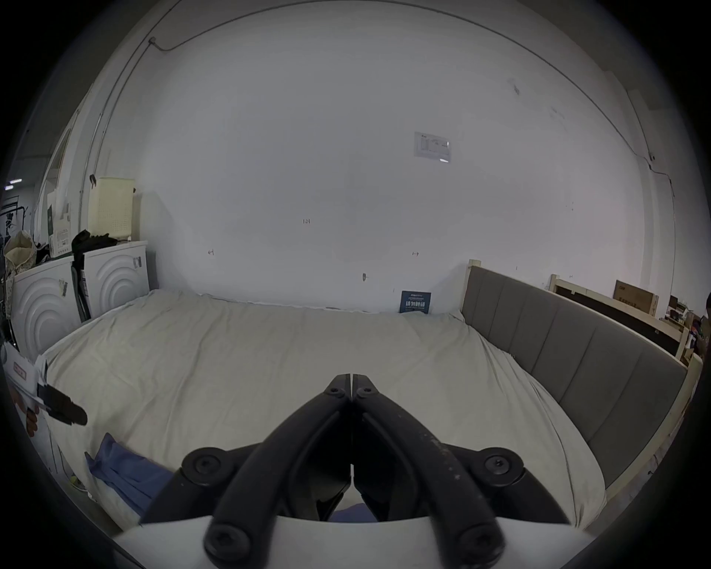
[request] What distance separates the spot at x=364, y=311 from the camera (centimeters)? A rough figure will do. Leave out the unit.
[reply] 119
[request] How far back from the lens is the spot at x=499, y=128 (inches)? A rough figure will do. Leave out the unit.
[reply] 36
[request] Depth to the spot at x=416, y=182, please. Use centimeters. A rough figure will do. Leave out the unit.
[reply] 103
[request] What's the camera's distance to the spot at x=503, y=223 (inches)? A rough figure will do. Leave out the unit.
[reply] 42
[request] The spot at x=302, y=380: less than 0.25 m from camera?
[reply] no
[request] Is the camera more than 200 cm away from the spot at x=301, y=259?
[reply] no
